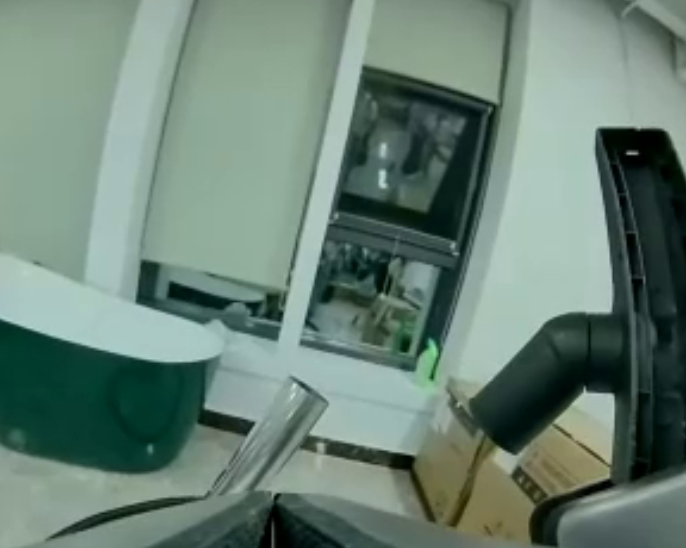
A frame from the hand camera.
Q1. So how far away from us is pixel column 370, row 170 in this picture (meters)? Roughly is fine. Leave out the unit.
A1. 1.8

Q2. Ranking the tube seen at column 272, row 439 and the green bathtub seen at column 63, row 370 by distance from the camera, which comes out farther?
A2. green bathtub

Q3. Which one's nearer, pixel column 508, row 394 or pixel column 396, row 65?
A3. pixel column 508, row 394

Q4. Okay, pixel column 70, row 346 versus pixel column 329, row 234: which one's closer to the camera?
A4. pixel column 70, row 346

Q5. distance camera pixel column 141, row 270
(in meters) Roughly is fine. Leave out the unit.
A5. 1.7

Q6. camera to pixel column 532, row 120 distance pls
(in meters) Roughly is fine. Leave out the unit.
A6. 1.6

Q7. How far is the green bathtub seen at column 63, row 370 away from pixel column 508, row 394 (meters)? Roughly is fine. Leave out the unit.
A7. 1.2

